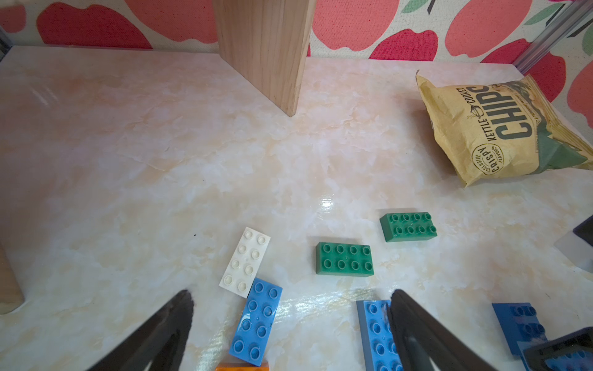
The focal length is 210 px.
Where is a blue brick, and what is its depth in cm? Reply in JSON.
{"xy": [517, 314], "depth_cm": 23.3}
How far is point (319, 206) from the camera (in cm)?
29.1
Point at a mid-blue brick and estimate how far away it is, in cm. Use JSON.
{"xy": [250, 340], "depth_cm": 19.4}
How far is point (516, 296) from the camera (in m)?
0.267
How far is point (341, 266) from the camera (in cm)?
23.9
